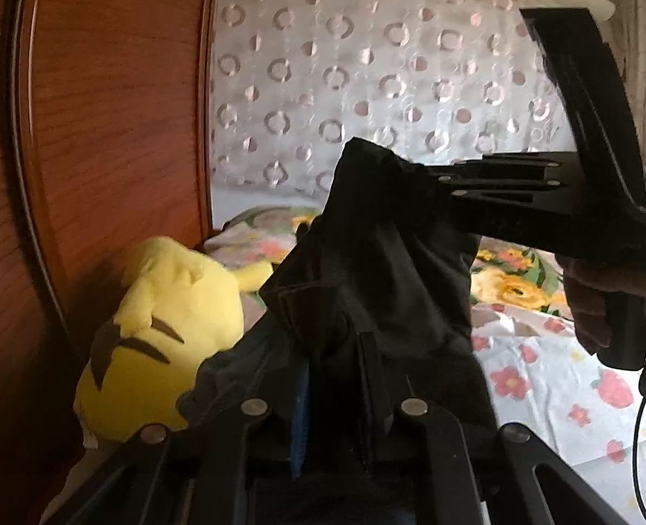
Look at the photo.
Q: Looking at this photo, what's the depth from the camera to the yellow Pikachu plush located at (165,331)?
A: Its depth is about 45.1 centimetres.
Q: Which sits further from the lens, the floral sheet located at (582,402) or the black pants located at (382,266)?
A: The floral sheet sits farther back.
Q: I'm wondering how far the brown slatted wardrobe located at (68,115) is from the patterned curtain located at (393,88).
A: They're about 169.4 centimetres apart.
